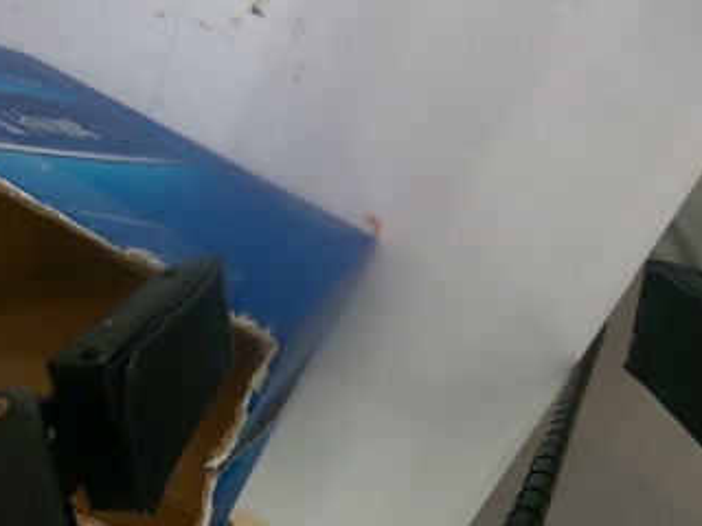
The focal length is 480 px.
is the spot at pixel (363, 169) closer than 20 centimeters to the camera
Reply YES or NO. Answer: NO
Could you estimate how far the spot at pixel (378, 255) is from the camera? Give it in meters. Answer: 0.284 meters
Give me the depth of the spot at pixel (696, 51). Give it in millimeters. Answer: 230 millimeters
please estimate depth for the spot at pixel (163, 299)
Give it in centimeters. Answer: 8.0 centimeters
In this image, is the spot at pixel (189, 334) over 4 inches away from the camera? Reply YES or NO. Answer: NO
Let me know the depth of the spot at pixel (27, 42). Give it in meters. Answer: 0.299 meters
